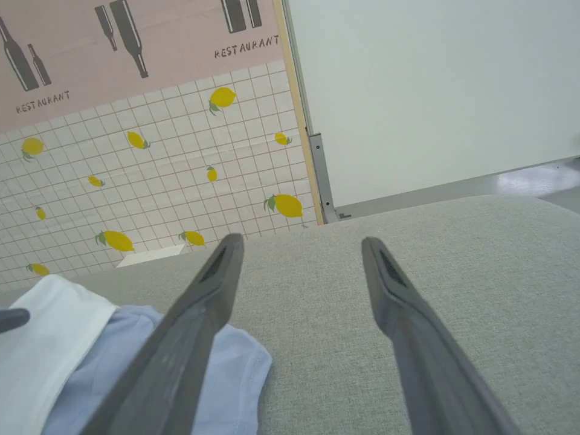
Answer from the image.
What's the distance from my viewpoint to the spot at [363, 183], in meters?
About 1.14 m from the camera.
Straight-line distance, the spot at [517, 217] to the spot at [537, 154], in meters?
Best guess: 1.00 m.
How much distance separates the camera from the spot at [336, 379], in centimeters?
It's 21 cm away.
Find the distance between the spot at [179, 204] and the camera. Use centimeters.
96 cm.
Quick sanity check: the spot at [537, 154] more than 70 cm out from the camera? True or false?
True
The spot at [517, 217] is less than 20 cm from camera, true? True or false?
False
